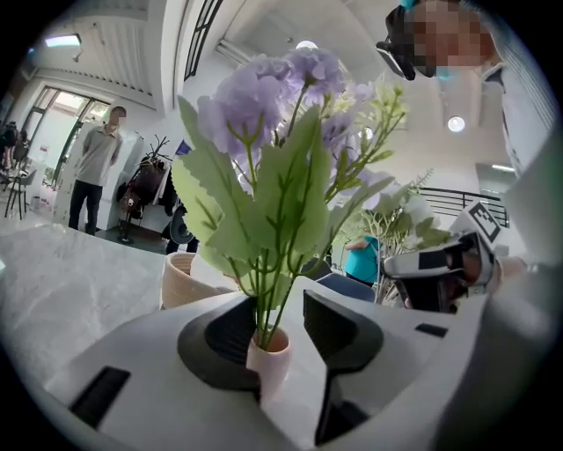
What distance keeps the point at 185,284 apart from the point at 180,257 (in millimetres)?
89

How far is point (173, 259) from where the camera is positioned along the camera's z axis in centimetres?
22.2

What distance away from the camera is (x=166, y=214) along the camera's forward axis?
82.46 inches

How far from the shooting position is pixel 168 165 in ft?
6.003

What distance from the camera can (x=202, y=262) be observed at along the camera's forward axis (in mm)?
243

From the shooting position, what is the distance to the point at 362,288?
2.052 feet

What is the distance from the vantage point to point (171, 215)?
2140 millimetres

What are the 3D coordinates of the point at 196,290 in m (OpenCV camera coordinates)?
(-0.133, 0.103, 0.176)

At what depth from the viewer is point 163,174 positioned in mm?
1694

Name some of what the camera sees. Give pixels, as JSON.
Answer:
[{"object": "small pink vase", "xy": [268, 361]}]

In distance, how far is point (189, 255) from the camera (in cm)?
24.9

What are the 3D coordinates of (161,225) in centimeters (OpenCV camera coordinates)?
(-236.7, 0.2, 210.6)
